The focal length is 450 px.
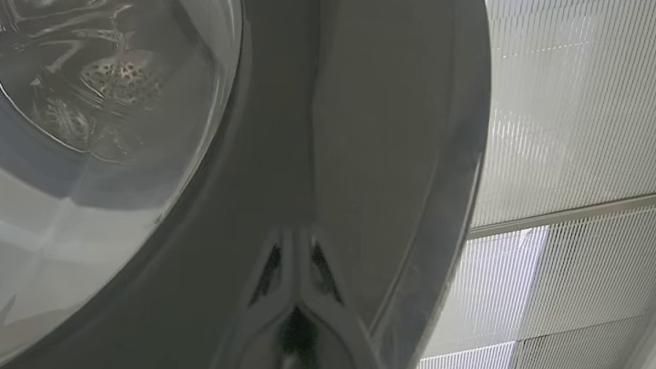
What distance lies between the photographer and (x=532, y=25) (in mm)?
1401

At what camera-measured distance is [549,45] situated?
1447mm

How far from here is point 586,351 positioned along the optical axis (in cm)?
233.7

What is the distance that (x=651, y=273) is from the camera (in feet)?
6.975

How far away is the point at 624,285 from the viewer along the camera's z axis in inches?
83.58

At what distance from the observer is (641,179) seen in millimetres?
1833

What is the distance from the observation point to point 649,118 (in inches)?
66.42

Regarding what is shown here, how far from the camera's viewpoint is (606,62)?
1.523m

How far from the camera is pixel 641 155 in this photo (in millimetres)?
1767
